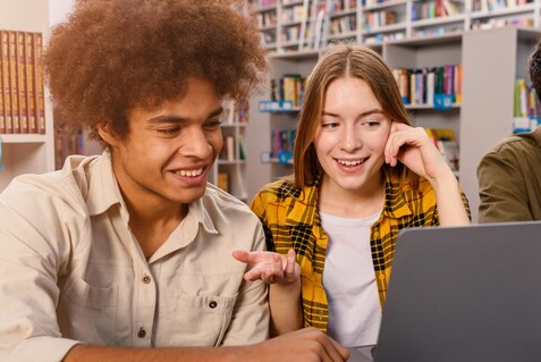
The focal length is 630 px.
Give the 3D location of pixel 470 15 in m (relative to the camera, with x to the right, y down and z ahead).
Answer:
(2.55, -2.11, 7.98)

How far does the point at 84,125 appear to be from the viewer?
1.26m

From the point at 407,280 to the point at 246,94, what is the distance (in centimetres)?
79

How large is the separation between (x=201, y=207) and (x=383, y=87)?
61cm

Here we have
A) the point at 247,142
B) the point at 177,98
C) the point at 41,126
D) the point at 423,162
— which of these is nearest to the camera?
the point at 177,98

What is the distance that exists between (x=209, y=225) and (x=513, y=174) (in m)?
0.99

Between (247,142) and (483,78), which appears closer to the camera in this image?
(483,78)

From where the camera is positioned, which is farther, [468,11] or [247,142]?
[468,11]

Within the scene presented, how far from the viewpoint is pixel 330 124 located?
1.59m

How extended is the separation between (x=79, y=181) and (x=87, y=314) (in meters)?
0.25

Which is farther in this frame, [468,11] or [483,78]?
[468,11]

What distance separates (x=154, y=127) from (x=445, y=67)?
3.12m

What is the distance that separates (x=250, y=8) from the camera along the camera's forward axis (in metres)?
1.41

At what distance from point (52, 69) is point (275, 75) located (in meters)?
3.75

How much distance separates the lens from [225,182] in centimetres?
657

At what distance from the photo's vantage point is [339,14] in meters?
9.51

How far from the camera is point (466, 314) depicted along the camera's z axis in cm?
70

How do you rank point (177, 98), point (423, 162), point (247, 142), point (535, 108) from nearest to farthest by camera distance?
point (177, 98) < point (423, 162) < point (535, 108) < point (247, 142)

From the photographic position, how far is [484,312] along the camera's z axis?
0.70m

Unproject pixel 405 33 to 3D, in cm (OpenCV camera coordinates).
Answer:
(191, -208, 887)

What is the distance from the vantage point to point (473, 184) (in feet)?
11.4

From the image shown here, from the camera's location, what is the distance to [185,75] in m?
1.15

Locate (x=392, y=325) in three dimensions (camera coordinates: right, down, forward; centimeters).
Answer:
(13, 16, 68)
